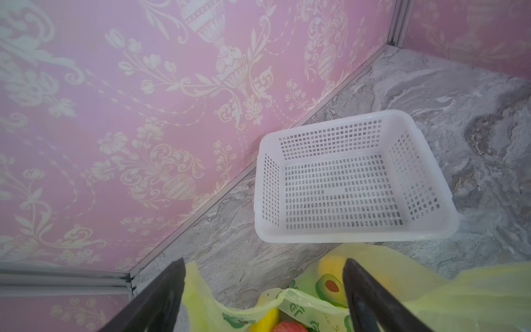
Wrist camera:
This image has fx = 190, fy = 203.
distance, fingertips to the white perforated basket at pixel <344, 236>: 0.289m
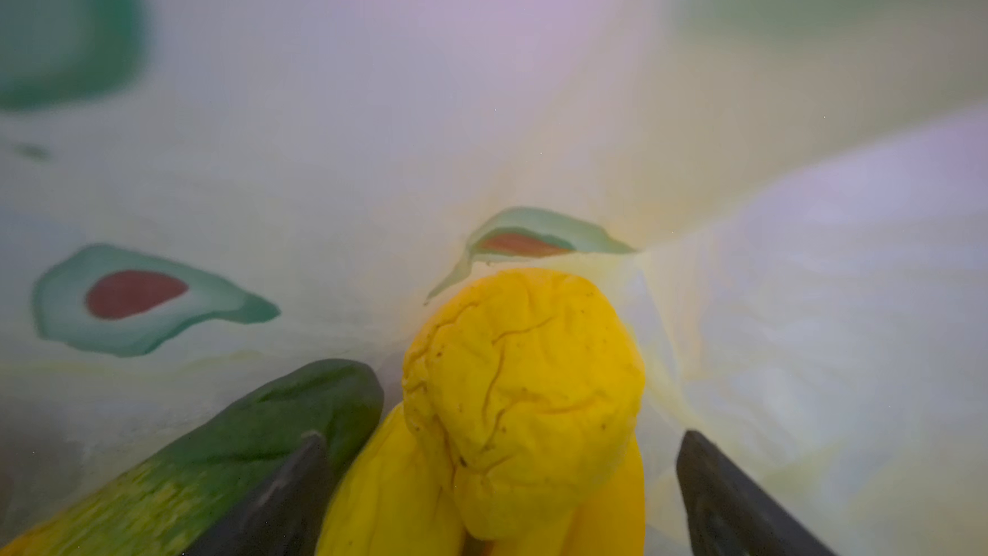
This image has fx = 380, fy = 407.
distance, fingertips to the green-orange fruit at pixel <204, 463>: 0.088m
